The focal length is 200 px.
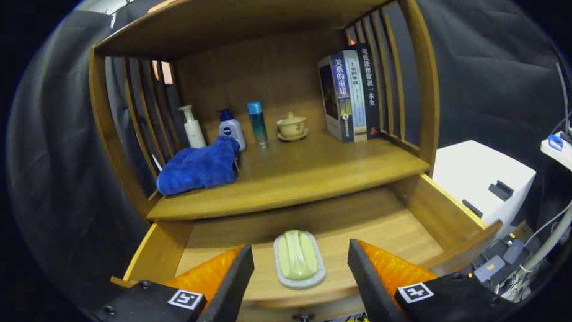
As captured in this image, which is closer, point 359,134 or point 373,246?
point 373,246

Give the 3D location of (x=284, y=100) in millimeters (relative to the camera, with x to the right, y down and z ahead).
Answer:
(-6, -205, 581)

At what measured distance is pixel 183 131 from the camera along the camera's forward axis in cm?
53.1

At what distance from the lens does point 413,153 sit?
13.54 inches

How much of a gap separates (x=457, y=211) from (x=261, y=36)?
641mm

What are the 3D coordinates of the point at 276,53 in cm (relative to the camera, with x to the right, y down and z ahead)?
(-3.3, -36.2, 52.0)

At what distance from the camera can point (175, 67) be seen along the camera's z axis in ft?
1.645

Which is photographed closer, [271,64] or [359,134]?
[359,134]

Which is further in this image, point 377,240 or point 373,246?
point 377,240

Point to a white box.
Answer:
(478,176)

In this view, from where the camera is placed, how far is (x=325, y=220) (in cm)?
39.3

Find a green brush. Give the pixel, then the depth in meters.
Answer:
(299, 258), 0.279 meters

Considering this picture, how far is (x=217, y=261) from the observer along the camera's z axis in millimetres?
112

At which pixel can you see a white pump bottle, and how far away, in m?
(192,126), 0.515 m

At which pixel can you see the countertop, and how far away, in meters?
(318, 172), 0.364 meters

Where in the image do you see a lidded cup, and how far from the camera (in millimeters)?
(292, 126), 528 millimeters

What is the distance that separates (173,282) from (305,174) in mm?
308

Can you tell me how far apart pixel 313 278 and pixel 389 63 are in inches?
19.61

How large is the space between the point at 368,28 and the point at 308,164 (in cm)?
40.3

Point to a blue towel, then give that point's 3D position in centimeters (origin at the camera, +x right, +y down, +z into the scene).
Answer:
(199, 167), at (-16.5, 1.4, 36.0)

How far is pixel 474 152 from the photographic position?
0.507 meters

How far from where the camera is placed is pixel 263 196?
32.2 centimetres

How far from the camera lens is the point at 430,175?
297 millimetres
